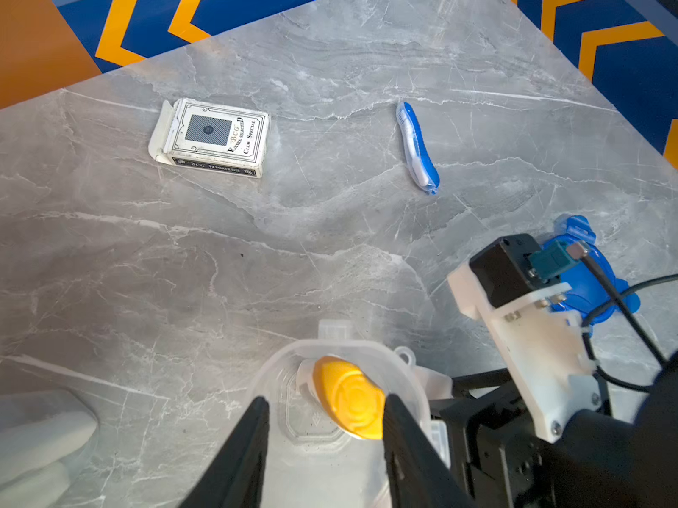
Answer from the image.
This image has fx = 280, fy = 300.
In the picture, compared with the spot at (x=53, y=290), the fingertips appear lower.
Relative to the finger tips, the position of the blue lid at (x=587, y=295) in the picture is higher.
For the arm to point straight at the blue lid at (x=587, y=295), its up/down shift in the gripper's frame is 7 centimetres down.
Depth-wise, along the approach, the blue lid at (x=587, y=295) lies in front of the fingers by 17 centimetres.
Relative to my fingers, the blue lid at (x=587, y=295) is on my right.
